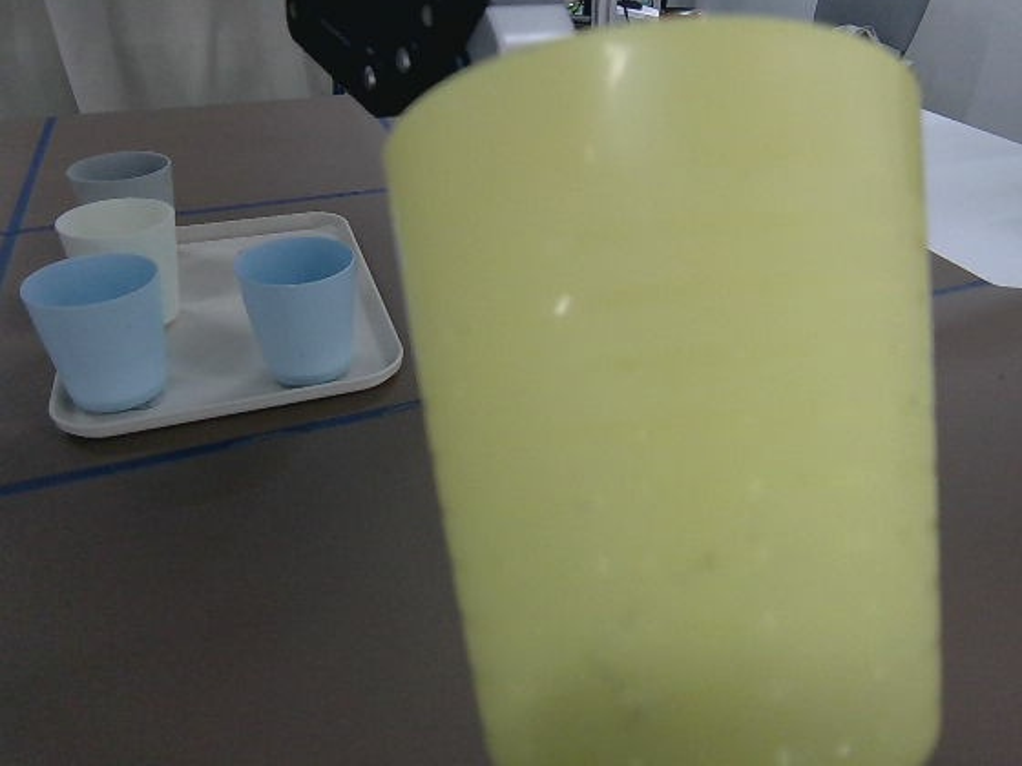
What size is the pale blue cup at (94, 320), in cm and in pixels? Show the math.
Physical size ≈ 10.2 cm
Edges: (85, 255), (107, 411)
Size in pixels = √((107 − 85)² + (411 − 255)²) = 158 px
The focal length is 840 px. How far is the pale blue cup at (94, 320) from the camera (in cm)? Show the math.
Depth = focal length × physical size ÷ size in pixels = 840 × 10.2 ÷ 158 = 54.2 cm
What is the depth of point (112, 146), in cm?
99.7
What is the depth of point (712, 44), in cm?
13.4
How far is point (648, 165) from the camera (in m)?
0.133
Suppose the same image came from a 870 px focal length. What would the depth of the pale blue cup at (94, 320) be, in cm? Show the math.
Depth = focal length × physical size ÷ size in pixels = 870 × 10.2 ÷ 158 = 56.2 cm
